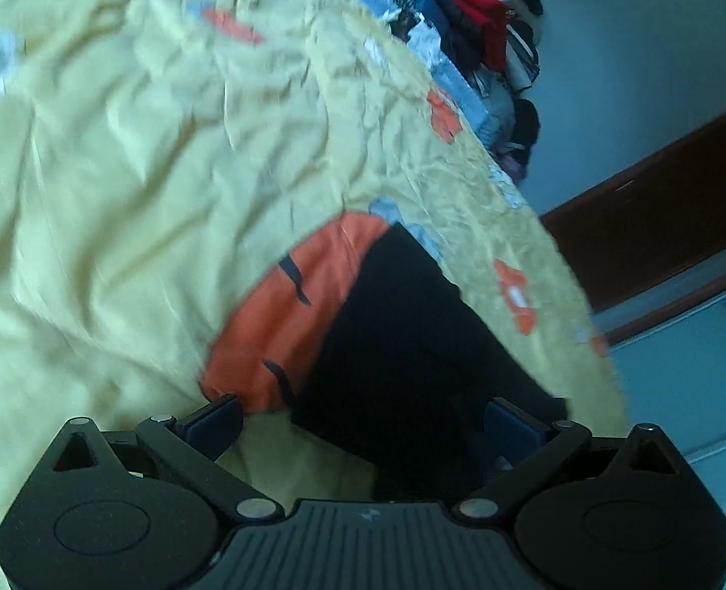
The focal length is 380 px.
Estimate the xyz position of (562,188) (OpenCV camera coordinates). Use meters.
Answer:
(1.339, -0.728, 2.220)

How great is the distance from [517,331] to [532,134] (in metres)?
2.14

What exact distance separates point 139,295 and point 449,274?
25.7 cm

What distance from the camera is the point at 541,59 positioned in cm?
183.1

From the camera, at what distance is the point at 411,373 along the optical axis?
8.32 inches

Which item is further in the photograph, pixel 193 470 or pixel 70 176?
pixel 70 176

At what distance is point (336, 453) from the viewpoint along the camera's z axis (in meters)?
0.17

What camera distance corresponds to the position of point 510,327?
0.39 meters

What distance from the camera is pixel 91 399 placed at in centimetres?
10.5

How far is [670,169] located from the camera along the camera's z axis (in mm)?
1746

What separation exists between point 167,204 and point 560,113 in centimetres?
252.5

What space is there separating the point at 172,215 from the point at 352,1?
0.64m

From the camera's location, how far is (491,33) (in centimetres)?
140.0

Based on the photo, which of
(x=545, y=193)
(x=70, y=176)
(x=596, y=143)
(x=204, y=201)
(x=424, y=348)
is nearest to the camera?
(x=70, y=176)

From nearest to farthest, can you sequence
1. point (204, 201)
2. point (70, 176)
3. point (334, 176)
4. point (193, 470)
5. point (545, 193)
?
point (193, 470) → point (70, 176) → point (204, 201) → point (334, 176) → point (545, 193)

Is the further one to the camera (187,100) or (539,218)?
(539,218)

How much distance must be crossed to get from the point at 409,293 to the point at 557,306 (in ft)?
1.47

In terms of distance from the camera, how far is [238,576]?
4.1 cm

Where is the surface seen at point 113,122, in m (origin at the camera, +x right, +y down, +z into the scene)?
(-0.128, -0.089, 0.147)

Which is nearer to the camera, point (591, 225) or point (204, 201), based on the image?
point (204, 201)

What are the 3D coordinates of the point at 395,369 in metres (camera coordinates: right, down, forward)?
(0.018, 0.041, 0.205)

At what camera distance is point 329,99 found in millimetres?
313

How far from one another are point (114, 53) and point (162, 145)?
0.279 ft
